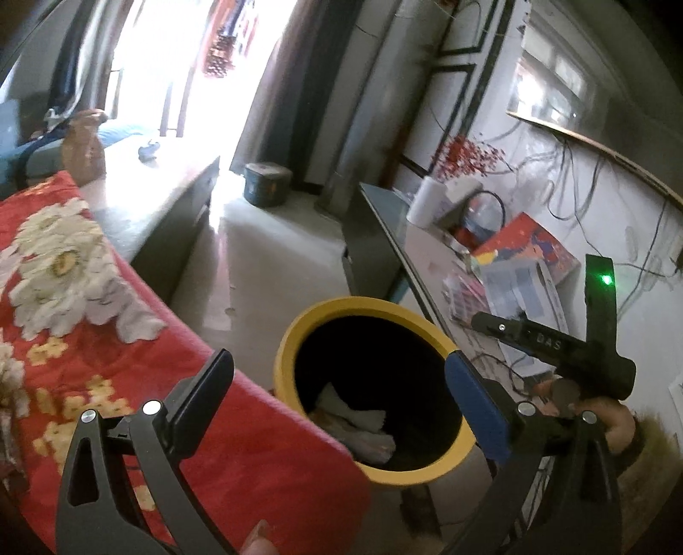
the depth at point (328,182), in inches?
around 70.2 inches
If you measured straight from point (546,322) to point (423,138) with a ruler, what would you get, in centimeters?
around 137.0 centimeters
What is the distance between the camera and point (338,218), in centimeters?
around 183.9 centimeters
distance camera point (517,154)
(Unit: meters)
around 0.760 meters
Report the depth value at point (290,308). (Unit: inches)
around 41.5 inches
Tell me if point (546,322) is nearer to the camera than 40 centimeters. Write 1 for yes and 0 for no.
0
